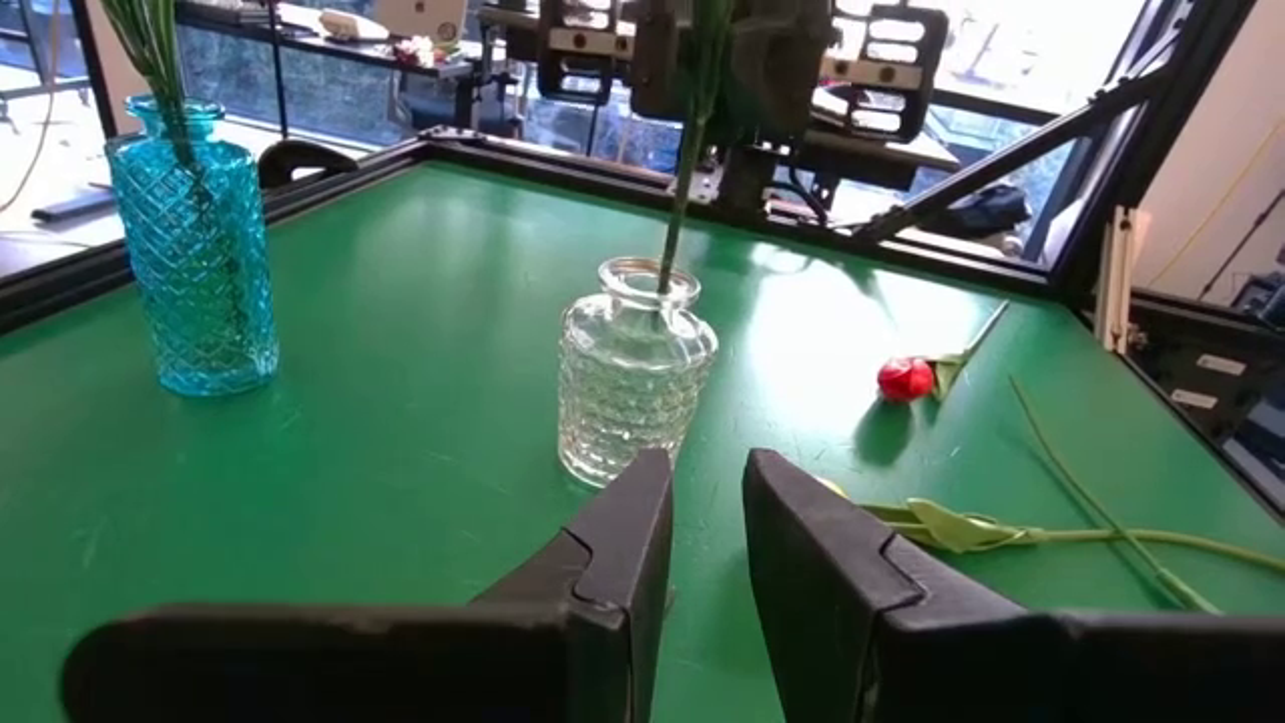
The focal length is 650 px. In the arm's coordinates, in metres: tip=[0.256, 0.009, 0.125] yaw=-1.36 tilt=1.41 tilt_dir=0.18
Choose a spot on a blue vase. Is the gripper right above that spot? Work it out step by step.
Blue vase: at (191, 254)
Going straight down, the gripper lands: below the image
Gap right in the image ≈ -0.213 m
Gap up in the image ≈ 0.197 m
Image right, in the arm's axes = (cos(yaw), sin(yaw)) = (cos(-1.36), sin(-1.36)) = (0.209, -0.978)
Image up, in the arm's axes = (-sin(yaw), cos(yaw)) = (0.978, 0.209)
Move = gap right * image right + gap up * image up = -0.213 * (0.209, -0.978) + 0.197 * (0.978, 0.209) = (0.148, 0.249) m
Goal = tip + move = (0.256, 0.009) + (0.148, 0.249) = (0.404, 0.258) m
Length of the move = sqrt(0.148^2 + 0.249^2) = 0.290 m
Lined up (within 0.02 m)? 0.290 >= 0.02, so no
